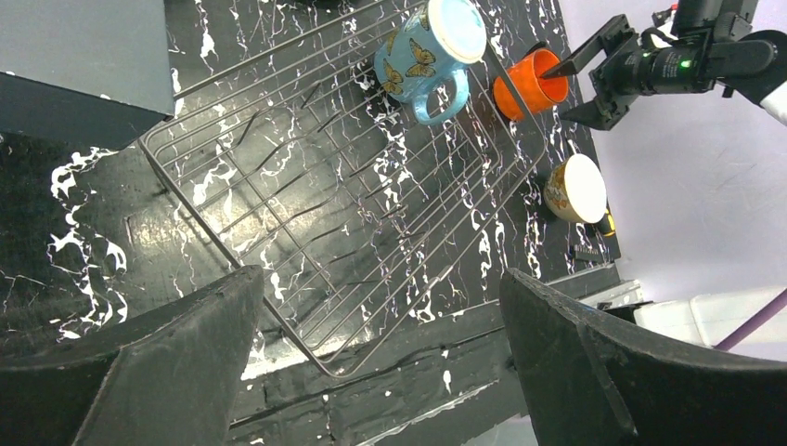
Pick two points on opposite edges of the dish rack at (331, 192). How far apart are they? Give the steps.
Physical size ≈ 34.9 cm
Edge pixels: (278, 44), (440, 281)
Size in the image = √((440 − 278)² + (281 − 44)²) = 287 px
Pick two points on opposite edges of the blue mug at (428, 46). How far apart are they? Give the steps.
Physical size ≈ 9.8 cm
Edge pixels: (405, 23), (468, 86)
Size in the image = √((468 − 405)² + (86 − 23)²) = 89 px
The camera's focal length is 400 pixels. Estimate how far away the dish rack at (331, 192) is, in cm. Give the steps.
Depth = focal length × physical size ÷ size in the image = 400 × 34.9 ÷ 287 = 48.6 cm
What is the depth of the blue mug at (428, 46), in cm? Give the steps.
Depth = focal length × physical size ÷ size in the image = 400 × 9.8 ÷ 89 = 44.0 cm
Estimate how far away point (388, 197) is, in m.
0.510
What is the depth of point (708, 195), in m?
0.678
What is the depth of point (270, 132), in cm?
43.9
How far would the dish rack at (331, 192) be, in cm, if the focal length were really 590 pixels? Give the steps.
Depth = focal length × physical size ÷ size in the image = 590 × 34.9 ÷ 287 = 71.7 cm
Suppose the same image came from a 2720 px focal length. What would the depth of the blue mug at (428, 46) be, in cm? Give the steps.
Depth = focal length × physical size ÷ size in the image = 2720 × 9.8 ÷ 89 = 299.5 cm
